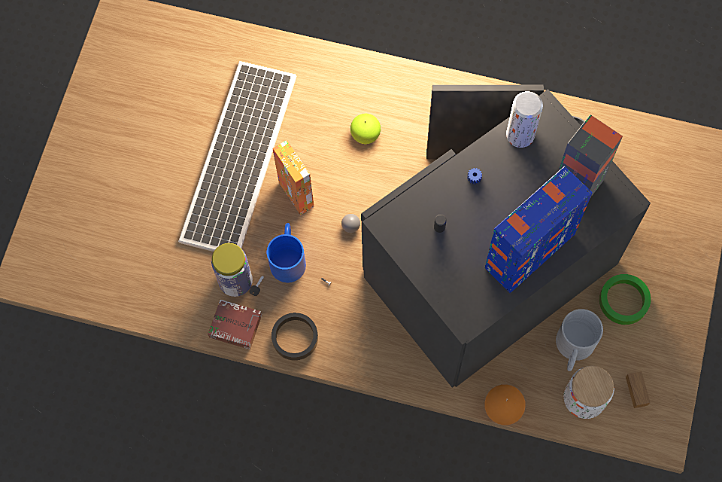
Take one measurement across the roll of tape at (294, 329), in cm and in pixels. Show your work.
Real size ≈ 9.9 cm
Edges: (294, 312), (294, 360)
Size in the image = 360 − 312 = 48 px
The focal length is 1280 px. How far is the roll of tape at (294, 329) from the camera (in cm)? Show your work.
Distance from the camera = focal length × real size / size in the image = 1280 × 9.9 / 48 = 264.0 cm
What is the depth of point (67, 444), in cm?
331.7
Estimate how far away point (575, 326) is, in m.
2.60
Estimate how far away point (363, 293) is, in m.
2.63
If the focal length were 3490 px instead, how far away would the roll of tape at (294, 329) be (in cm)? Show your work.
Distance from the camera = focal length × real size / size in the image = 3490 × 9.9 / 48 = 719.8 cm
